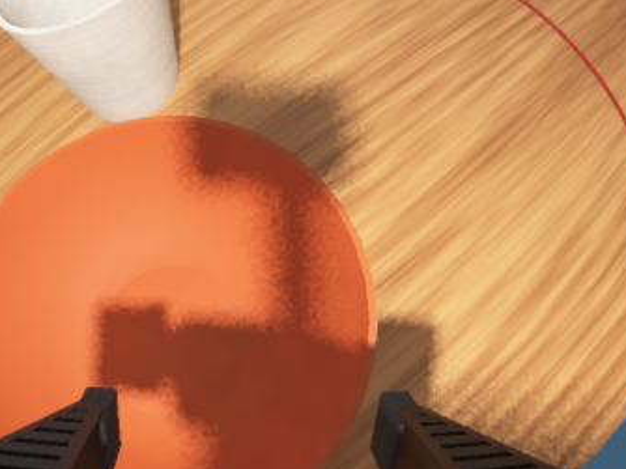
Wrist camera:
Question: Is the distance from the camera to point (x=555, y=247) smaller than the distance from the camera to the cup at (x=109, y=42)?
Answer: Nope.

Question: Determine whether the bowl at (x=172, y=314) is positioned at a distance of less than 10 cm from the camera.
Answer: Nope.

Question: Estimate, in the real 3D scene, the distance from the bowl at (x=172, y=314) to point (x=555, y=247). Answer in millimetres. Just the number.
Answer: 209

